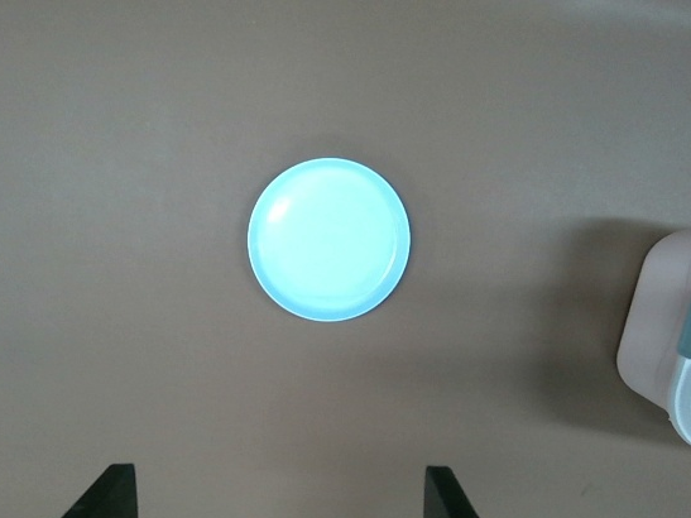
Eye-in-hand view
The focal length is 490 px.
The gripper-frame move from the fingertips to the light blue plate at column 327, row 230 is 3 cm to the right, 12 cm up and 42 cm forward.
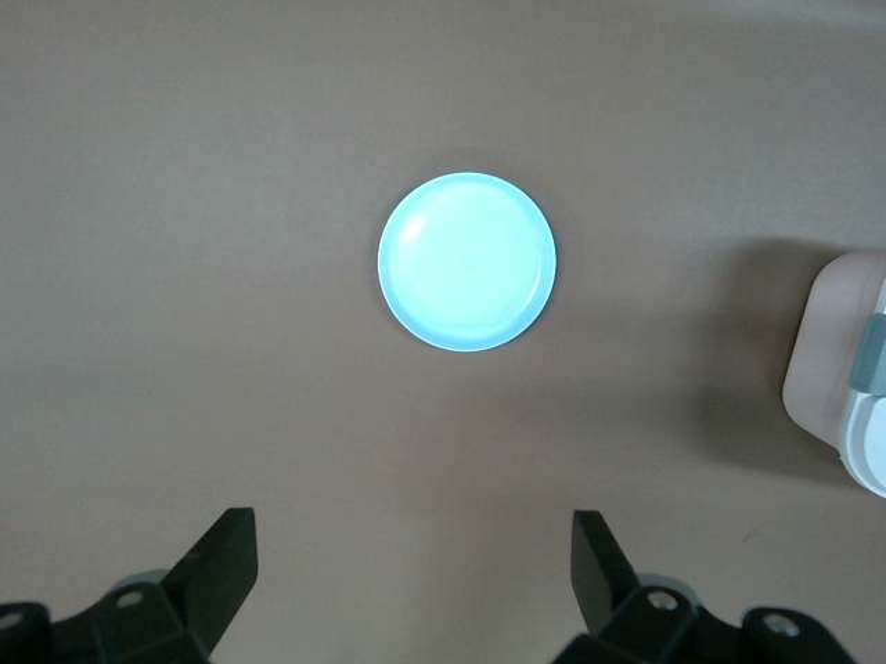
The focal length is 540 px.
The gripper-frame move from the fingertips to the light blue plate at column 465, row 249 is 3 cm to the right, 12 cm up and 42 cm forward.
